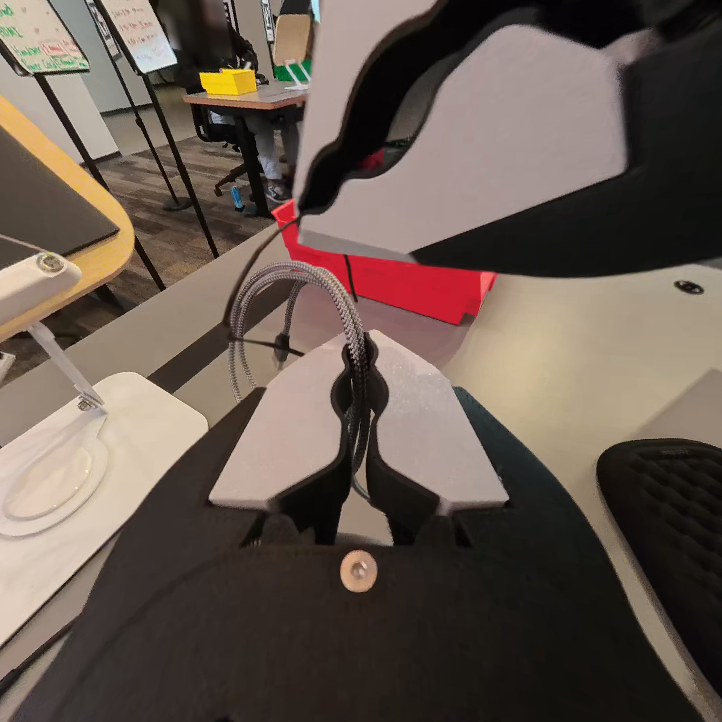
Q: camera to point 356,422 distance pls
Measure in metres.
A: The estimated depth of point 356,422 from the camera is 0.121 m.
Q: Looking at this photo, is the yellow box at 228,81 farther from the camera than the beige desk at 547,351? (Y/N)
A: Y.
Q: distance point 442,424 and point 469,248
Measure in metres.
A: Straight-line distance, point 442,424 to point 469,248: 0.044 m.
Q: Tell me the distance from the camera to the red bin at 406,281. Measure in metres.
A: The camera sees the red bin at 406,281 at a depth of 0.382 m.
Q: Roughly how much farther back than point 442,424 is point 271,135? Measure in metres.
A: The depth of point 271,135 exceeds that of point 442,424 by 2.169 m.
